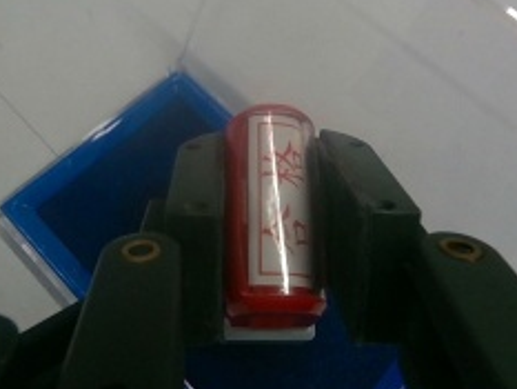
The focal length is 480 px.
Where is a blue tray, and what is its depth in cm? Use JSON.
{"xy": [76, 207], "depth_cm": 16.1}
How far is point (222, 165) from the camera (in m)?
0.09
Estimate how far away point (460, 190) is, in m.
0.20
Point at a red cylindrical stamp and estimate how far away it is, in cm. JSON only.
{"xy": [271, 285], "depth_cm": 8.3}
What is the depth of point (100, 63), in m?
0.21
